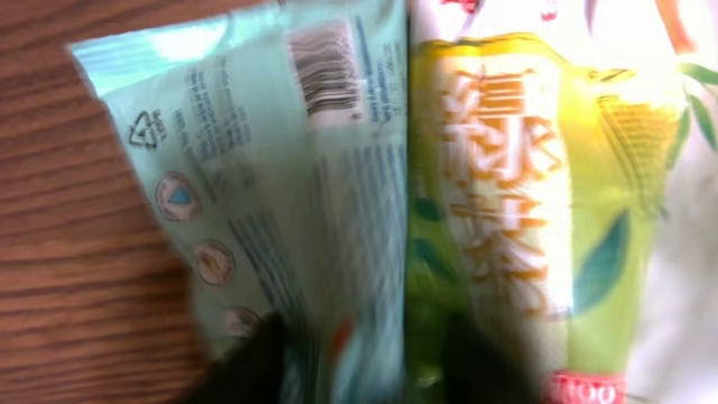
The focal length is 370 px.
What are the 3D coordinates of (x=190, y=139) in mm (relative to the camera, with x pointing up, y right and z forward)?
(18, -48, 101)

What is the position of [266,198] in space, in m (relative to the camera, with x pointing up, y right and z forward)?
(0.001, -0.025, 0.095)

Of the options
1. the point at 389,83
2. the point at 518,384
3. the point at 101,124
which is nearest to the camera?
the point at 518,384

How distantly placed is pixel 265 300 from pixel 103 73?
83 millimetres

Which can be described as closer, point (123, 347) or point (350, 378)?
point (350, 378)

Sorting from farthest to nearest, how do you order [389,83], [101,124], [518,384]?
1. [101,124]
2. [389,83]
3. [518,384]

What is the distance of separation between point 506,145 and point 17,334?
15.3cm

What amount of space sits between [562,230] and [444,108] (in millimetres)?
39

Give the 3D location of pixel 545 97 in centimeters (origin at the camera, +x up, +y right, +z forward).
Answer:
(2.5, 4.3, 8.5)

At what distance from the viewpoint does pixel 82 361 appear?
0.116 meters

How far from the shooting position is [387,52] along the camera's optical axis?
87mm

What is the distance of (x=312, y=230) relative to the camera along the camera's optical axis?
0.089m

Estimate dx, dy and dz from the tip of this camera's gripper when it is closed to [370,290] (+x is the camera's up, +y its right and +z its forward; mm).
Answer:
(14, 3, -12)

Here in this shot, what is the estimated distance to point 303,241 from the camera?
9.0 cm

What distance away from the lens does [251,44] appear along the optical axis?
0.319 ft

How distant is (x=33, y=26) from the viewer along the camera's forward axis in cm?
10.5

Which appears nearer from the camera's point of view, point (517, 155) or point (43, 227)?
point (517, 155)

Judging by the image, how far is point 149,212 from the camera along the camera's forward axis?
11.3 centimetres

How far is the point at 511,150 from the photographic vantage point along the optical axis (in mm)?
83

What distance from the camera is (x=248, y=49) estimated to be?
0.096 m

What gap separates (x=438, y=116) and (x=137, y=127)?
0.282 feet

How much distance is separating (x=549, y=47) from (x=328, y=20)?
5.5 cm

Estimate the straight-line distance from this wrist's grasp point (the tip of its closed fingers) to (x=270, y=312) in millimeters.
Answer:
25

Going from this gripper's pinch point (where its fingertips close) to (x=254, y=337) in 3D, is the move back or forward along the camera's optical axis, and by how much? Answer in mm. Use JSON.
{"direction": "back", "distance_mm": 17}

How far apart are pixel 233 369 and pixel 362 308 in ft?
0.097

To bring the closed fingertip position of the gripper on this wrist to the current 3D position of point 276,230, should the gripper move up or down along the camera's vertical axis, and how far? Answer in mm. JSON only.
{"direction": "up", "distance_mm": 27}

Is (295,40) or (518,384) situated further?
(295,40)
